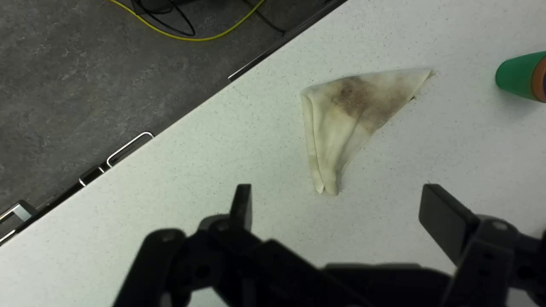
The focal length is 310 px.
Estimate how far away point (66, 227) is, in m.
0.536
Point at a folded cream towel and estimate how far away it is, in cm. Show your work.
Position in the image: (351, 115)
Opposite edges: (316, 84), (375, 131)
Apparent size = √((375 - 316)² + (131 - 84)²) = 75 px
Actual size ≈ 13.0 cm
Distance from the camera = focal length × actual size / apparent size = 310 × 13.0 / 75 = 53.7 cm
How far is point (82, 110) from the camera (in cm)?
136.6
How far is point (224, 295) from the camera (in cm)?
11.2
